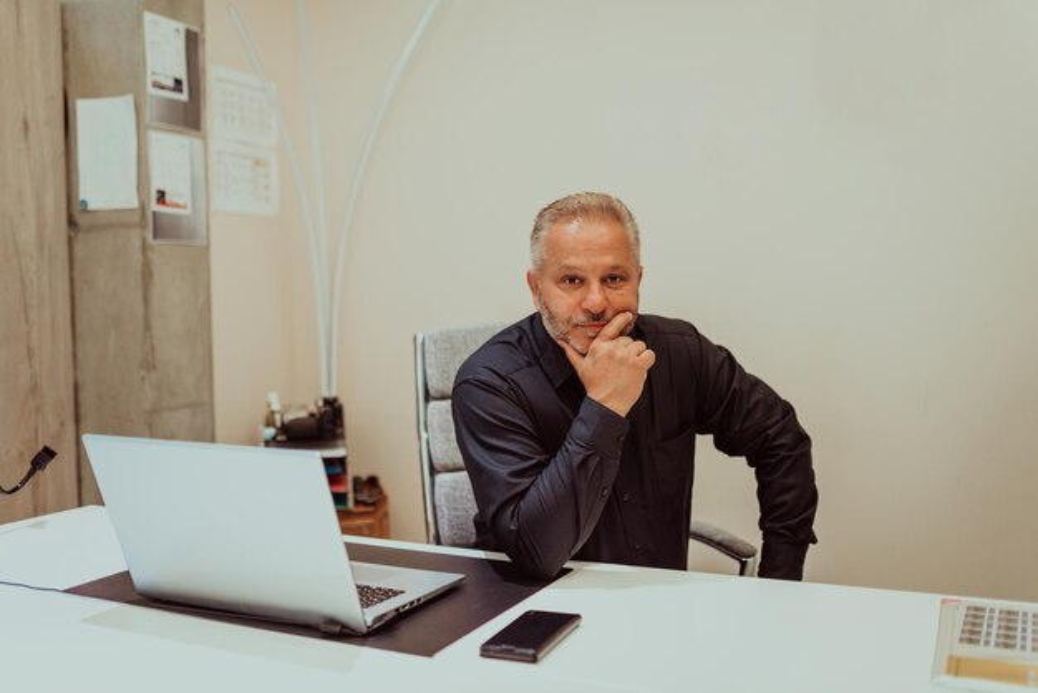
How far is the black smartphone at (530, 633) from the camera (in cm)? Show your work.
Edge pixels: (480, 654), (581, 616)
Real size across the view ~ 13.6 cm
Size in pixels = sqrt((581 - 480)**2 + (654 - 616)**2) = 108 px
Focal length ~ 940 px
Depth = focal length * real size / size in pixels = 940 * 13.6 / 108 = 118.4 cm
